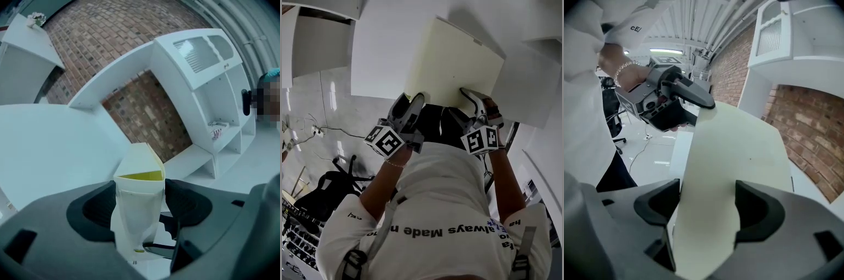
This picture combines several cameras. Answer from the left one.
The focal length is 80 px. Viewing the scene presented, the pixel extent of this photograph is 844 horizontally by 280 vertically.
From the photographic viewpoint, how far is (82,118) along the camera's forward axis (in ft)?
1.205

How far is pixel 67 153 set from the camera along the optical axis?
207 mm

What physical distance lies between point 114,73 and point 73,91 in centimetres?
49.8

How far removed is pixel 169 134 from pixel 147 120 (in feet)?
0.736

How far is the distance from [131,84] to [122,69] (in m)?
0.238

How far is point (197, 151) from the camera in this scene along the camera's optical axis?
0.531 meters

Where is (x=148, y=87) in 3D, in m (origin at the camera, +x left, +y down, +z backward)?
(-0.069, -0.397, -0.562)

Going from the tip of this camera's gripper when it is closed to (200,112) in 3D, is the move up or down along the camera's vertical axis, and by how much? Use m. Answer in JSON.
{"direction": "up", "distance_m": 0.181}

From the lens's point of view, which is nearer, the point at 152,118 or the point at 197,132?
the point at 197,132

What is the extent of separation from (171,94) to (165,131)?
0.966 ft

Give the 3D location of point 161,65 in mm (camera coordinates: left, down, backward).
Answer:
(-112, -392, -342)

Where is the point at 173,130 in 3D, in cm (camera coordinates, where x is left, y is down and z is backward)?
(-28.1, -8.0, -66.7)

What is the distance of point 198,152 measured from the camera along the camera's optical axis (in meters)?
0.519

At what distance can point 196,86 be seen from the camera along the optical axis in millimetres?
282

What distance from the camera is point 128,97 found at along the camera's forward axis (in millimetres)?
582

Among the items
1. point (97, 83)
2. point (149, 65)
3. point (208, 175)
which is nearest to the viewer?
point (97, 83)

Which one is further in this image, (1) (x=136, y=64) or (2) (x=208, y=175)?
(2) (x=208, y=175)

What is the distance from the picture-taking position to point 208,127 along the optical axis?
360 mm

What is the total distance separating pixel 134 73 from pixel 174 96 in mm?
291

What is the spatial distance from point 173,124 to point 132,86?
441 mm

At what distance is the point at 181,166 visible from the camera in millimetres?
526

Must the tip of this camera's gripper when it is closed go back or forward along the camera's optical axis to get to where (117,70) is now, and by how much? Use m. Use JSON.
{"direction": "forward", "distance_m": 0.210}

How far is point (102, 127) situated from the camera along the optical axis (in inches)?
20.57

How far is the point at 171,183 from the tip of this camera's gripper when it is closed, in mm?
44

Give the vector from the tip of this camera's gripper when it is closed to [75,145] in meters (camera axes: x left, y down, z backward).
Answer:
(0.238, -0.034, -0.142)

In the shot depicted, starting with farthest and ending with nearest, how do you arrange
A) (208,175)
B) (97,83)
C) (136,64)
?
(208,175) → (136,64) → (97,83)

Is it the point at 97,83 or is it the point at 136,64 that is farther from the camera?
the point at 136,64
